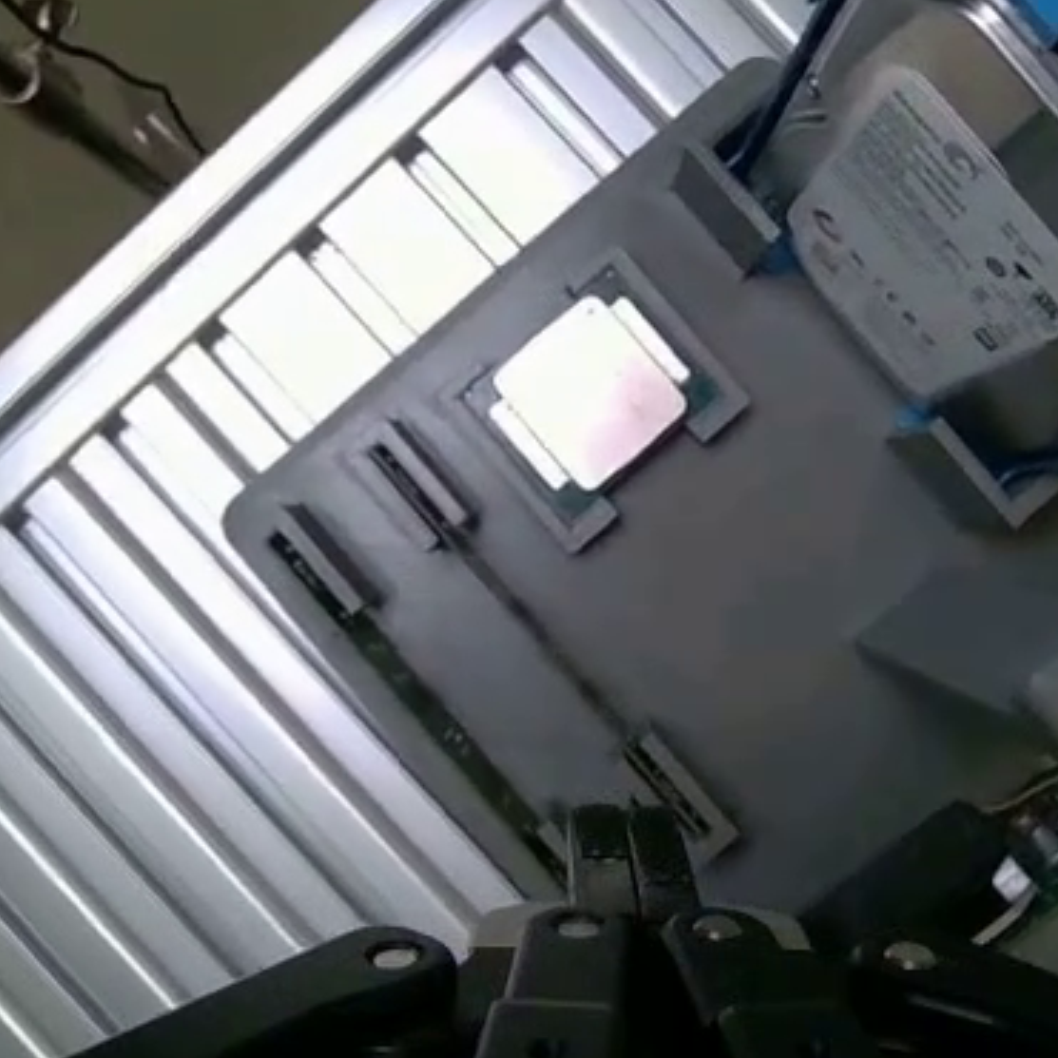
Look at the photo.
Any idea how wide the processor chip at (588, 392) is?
Somewhere near 49 mm.
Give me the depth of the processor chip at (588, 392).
303 mm, roughly.
